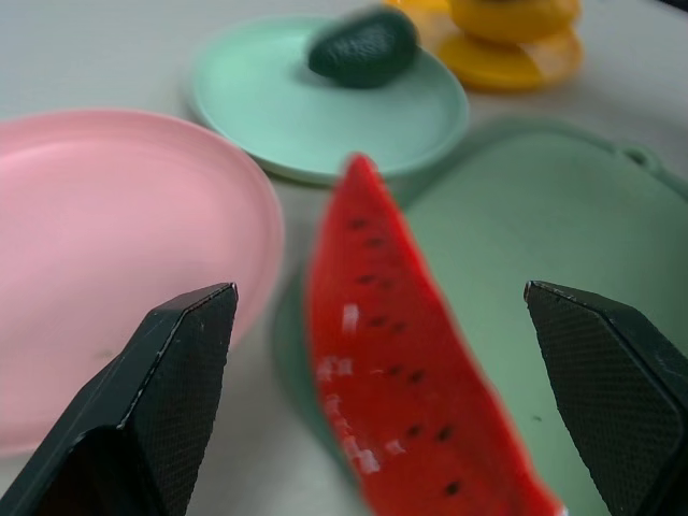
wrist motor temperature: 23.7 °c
The spot at <514, 16> and point <413, 338>: distance? Report lengths in inches.
Answer:
roughly 14 in
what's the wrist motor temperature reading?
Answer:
the wrist motor is reading 23.7 °c.
How far is it from point <497, 248> over to point <275, 123>? Report lengths in inches.
Answer:
That's roughly 6 in.
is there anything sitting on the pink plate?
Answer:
no, the part of the pink plate in view looks empty.
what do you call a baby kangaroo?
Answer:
a joey
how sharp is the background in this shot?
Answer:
the background is soft and blurry.
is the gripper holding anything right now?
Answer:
no, it doesn't look like it's gripping anything.
